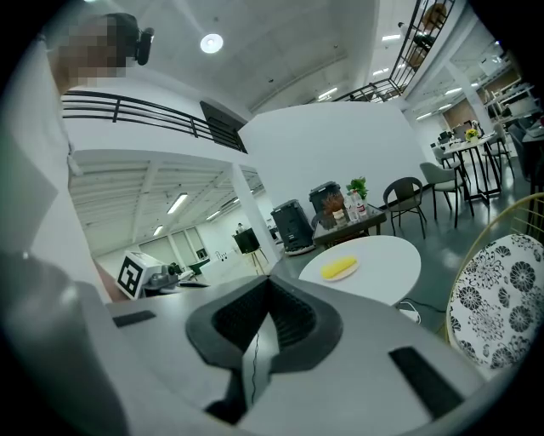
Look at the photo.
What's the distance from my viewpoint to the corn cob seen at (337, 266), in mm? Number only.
462
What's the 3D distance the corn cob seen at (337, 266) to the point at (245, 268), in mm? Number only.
3808
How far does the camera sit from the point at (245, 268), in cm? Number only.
380.2
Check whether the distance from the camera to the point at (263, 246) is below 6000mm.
yes
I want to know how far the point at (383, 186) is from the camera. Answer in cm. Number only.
224.8
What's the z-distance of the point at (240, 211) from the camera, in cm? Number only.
602.2
